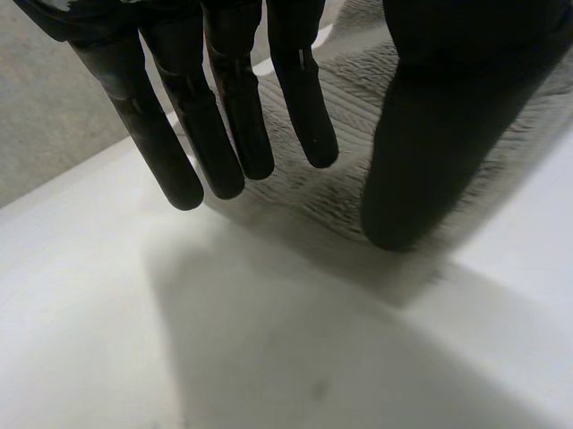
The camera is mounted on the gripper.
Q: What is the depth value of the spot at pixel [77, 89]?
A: The distance from the camera to the spot at pixel [77, 89] is 0.538 m.
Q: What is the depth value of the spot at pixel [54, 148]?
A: The distance from the camera to the spot at pixel [54, 148] is 0.545 m.
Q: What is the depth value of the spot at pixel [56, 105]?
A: The distance from the camera to the spot at pixel [56, 105] is 0.531 m.
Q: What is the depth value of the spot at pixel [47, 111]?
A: The distance from the camera to the spot at pixel [47, 111] is 0.528 m.
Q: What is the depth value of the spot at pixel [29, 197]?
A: The distance from the camera to the spot at pixel [29, 197] is 0.519 m.
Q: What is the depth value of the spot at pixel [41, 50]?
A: The distance from the camera to the spot at pixel [41, 50] is 0.503 m.
